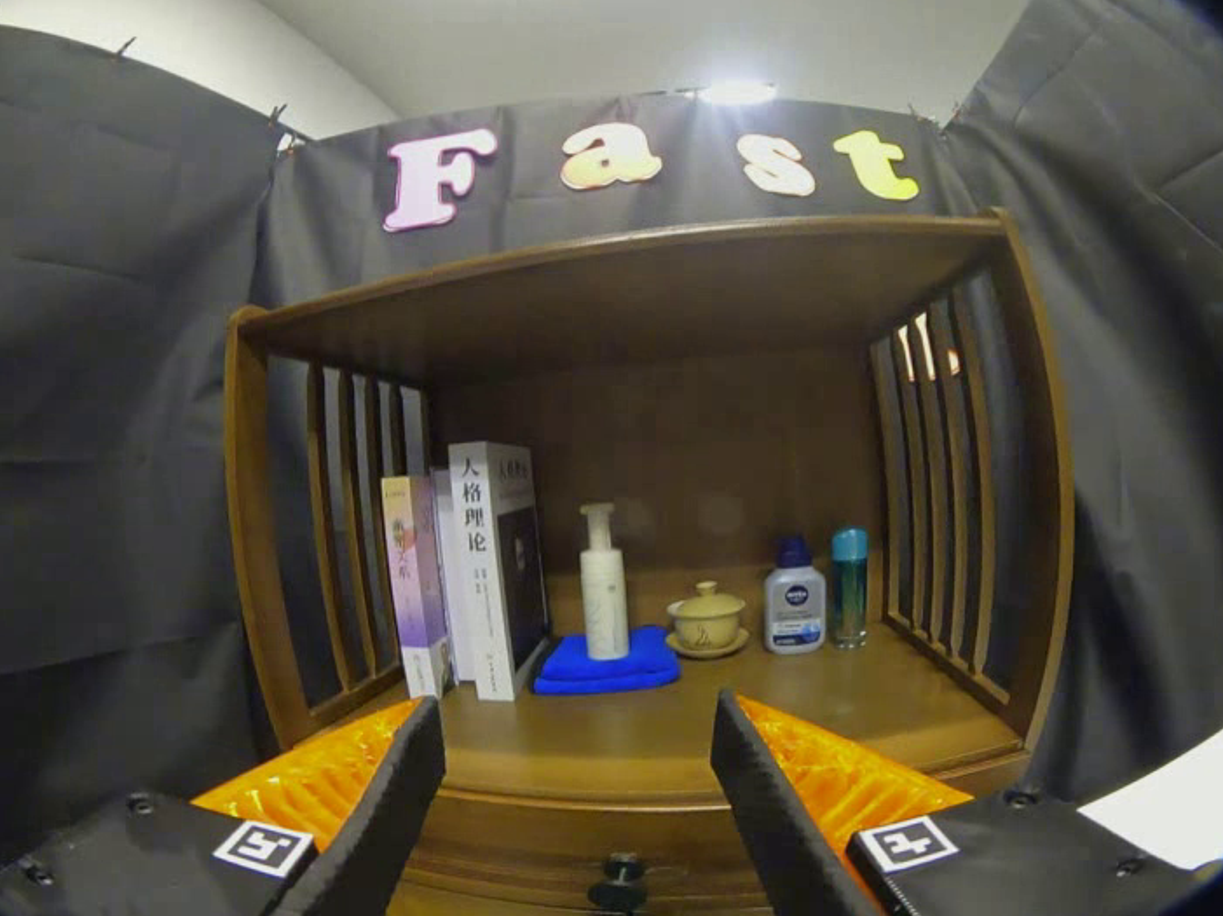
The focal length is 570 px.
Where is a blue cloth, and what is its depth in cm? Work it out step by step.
Pixel: (576, 676)
Opposite edges: (539, 669), (673, 654)
Span in pixels = √((673 - 539)² + (669 - 654)²) = 135 px
True span ≈ 12.4 cm
Depth = focal length × true span / span in pixels = 570 × 12.4 / 135 = 52.4 cm
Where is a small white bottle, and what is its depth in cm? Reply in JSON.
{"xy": [599, 562], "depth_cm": 55.2}
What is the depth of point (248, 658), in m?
0.85
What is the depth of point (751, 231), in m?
0.29
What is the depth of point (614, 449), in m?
0.66
